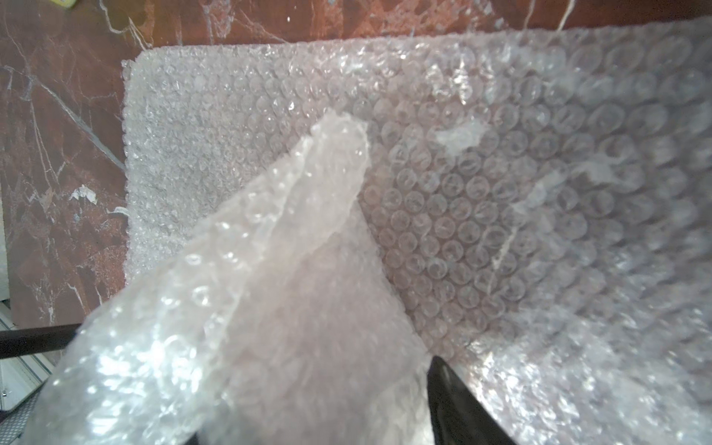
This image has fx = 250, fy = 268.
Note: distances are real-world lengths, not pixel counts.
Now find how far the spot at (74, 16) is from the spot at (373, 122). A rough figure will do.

12 inches

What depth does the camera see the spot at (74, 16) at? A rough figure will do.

9 inches

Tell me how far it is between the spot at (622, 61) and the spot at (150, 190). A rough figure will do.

11 inches

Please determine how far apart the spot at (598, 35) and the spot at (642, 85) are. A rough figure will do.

1 inch

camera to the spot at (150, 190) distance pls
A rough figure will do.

8 inches

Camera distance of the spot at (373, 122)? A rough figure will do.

5 inches

